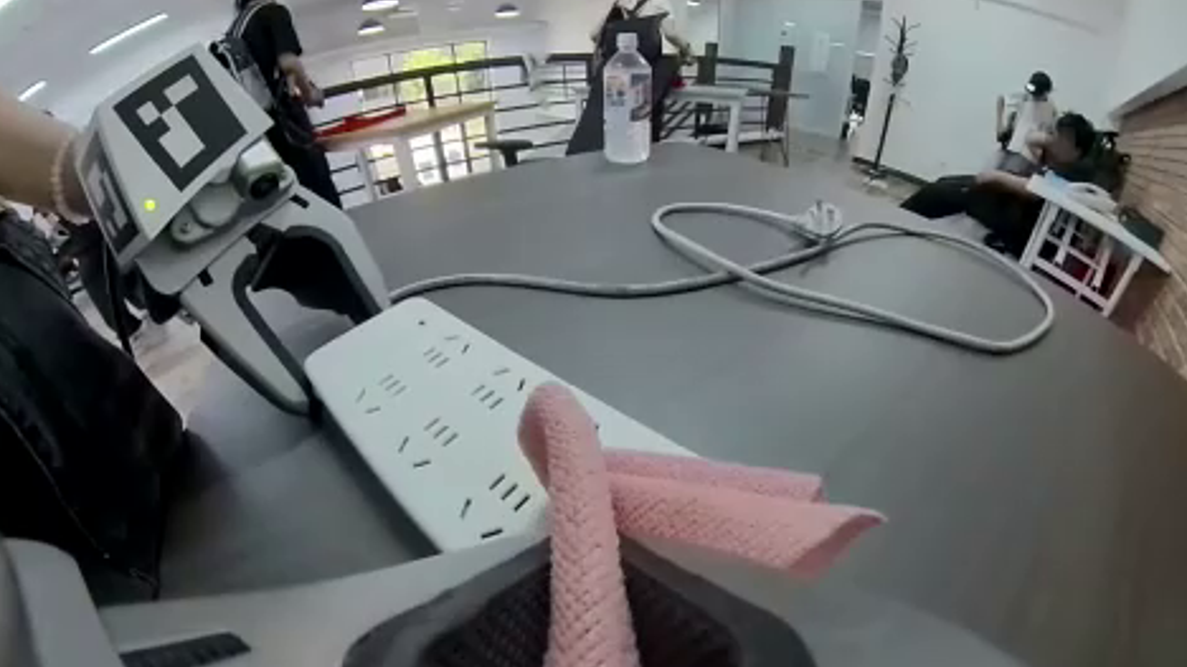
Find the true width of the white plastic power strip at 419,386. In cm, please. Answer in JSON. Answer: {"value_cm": 8.3}
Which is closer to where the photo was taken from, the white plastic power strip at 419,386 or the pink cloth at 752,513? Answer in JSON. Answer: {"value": "pink cloth"}
